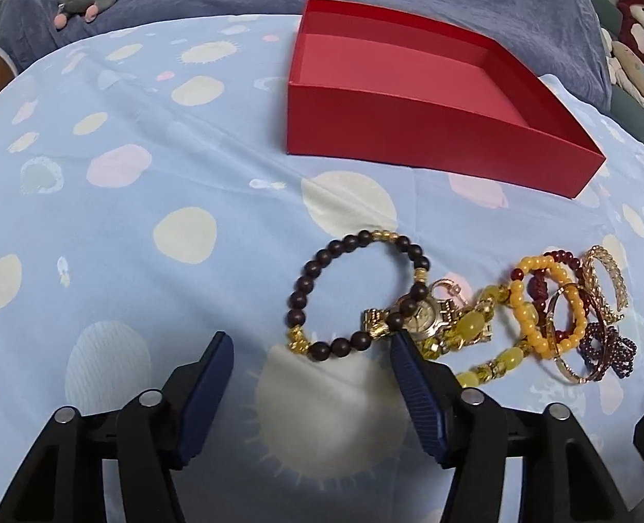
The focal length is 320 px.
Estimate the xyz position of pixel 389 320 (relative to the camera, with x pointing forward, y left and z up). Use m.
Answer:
(0.128, -0.028, -0.024)

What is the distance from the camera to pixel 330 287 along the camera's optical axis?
0.463 ft

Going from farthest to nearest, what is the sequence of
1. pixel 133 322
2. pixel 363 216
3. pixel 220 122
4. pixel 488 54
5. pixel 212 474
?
pixel 488 54 > pixel 220 122 > pixel 363 216 > pixel 133 322 > pixel 212 474

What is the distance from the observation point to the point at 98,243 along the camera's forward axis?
0.451 ft

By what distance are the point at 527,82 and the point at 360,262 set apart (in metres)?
0.292

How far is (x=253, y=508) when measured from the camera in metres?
0.088

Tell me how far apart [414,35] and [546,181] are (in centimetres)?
24.4

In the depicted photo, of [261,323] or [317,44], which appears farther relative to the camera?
[317,44]

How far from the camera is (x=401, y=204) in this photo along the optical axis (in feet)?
0.564

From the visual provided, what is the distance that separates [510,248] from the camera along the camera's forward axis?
6.49 inches

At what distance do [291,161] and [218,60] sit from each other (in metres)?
0.178

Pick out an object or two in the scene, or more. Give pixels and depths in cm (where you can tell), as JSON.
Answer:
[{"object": "empty red box", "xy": [412, 134], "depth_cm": 16.7}, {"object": "gold watch", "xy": [423, 317], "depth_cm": 12.6}, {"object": "dark bead bracelet", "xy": [351, 242]}]

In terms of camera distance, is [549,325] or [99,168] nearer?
[549,325]

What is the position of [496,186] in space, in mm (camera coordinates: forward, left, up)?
(192, -121, 51)

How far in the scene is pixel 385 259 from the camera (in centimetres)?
15.2

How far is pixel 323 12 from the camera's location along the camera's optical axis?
0.917ft

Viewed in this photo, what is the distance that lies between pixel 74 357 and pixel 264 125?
180 mm

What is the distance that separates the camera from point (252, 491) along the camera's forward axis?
9.2 centimetres
